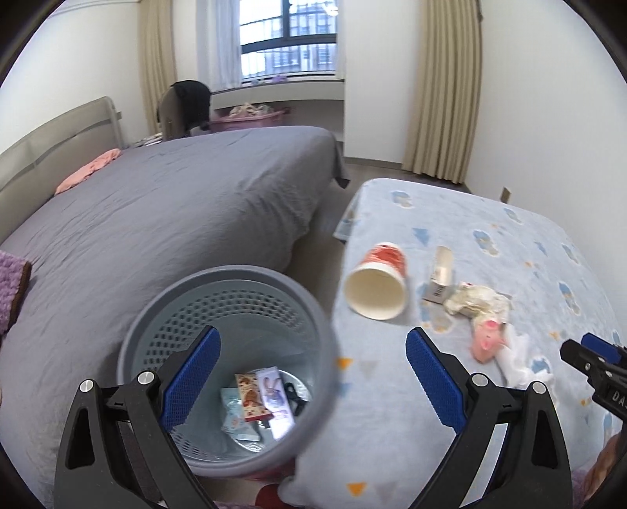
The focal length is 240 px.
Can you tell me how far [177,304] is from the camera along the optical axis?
0.30m

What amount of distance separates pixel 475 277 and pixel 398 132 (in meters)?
1.78

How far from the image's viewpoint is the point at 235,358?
41.4cm

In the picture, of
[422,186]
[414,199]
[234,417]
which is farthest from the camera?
[422,186]

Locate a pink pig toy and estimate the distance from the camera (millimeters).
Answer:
(488, 340), 199 millimeters

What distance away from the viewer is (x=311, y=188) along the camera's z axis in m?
0.87

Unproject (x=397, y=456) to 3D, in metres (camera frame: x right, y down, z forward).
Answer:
(0.075, 0.174, 0.153)

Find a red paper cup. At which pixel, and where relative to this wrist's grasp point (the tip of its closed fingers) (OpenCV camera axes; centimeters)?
(378, 280), offset (6.8, -1.6, 11.6)

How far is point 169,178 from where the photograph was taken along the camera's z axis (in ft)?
2.04

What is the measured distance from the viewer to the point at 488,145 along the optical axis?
1.16 meters

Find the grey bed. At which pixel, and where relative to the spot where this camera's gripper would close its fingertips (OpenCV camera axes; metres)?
[164, 219], offset (-0.305, -0.122, 0.288)

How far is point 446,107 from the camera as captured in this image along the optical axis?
4.268 feet

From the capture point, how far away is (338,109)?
6.813 feet

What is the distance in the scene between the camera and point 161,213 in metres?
0.44

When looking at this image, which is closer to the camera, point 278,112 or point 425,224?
point 425,224

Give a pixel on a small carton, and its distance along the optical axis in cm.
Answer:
[441, 274], 27.7 cm

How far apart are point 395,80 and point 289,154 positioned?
1433 mm

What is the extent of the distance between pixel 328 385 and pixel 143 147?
6.620 ft

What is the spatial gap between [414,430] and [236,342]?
322mm

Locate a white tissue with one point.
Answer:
(519, 358)

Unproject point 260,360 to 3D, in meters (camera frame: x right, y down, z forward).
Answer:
(-0.104, 0.192, 0.434)

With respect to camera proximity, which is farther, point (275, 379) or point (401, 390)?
point (275, 379)

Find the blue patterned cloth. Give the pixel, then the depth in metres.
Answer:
[509, 235], 0.413 metres
